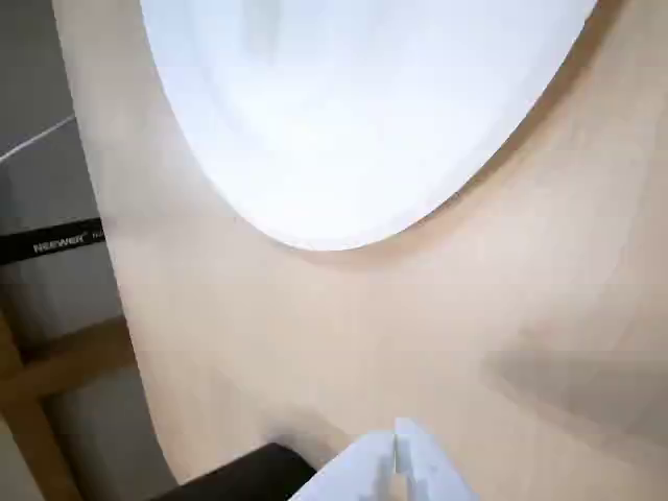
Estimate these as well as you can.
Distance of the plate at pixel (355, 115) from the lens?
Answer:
11.6 centimetres
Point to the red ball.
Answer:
not visible
